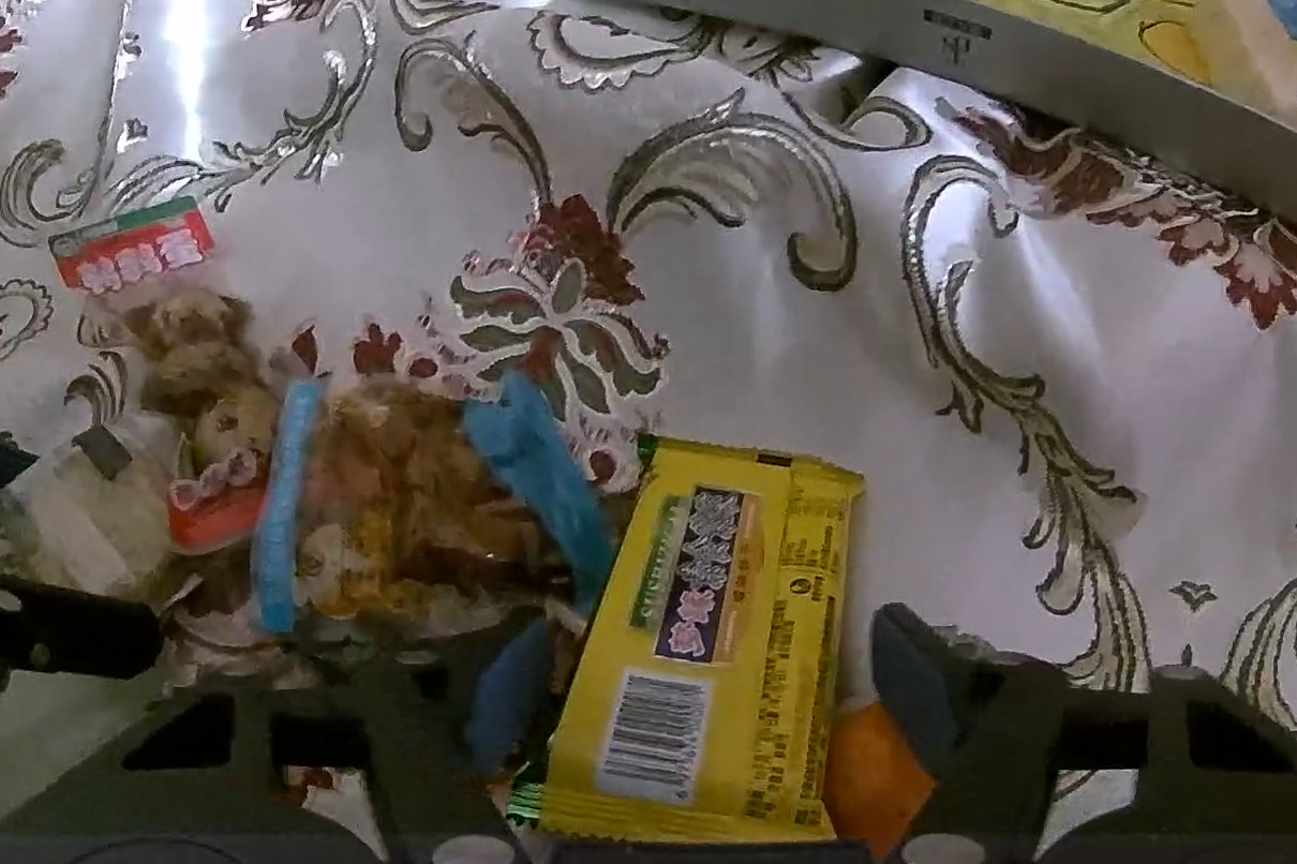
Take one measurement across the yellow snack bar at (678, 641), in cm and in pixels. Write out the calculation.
Physical span ~ 4.9 cm
Endpoints: (588, 634), (837, 655)
Span in the image = sqrt((837 - 588)**2 + (655 - 634)**2) = 250 px
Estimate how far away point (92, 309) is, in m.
0.206
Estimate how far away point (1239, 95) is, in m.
0.220
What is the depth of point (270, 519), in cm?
16.5
